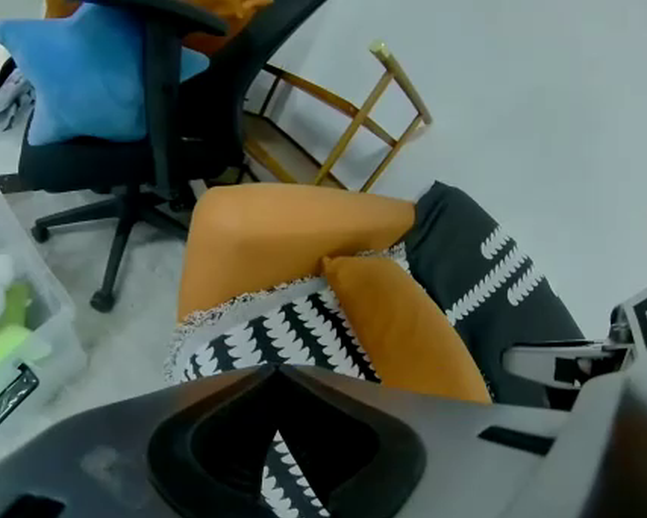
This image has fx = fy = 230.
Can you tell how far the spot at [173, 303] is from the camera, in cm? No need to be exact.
The depth is 60 cm.
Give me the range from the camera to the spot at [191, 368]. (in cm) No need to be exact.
29 cm, roughly.
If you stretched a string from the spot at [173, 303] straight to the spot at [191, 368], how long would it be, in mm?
407 mm or so.
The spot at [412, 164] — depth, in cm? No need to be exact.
The depth is 71 cm.
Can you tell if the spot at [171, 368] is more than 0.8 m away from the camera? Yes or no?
No.
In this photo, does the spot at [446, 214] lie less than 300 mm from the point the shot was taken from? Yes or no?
No.
